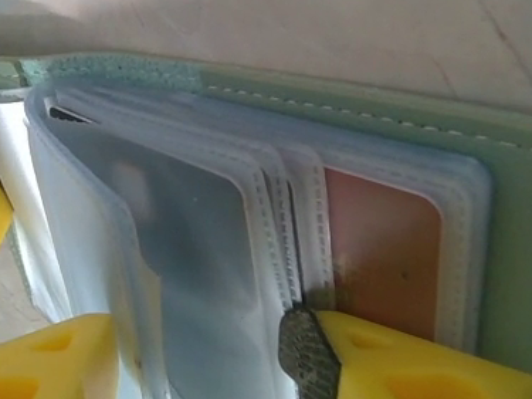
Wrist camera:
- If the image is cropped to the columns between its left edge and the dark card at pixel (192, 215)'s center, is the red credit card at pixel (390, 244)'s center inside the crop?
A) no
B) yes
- A
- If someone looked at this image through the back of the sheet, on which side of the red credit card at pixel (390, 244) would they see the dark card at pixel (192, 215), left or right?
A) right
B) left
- A
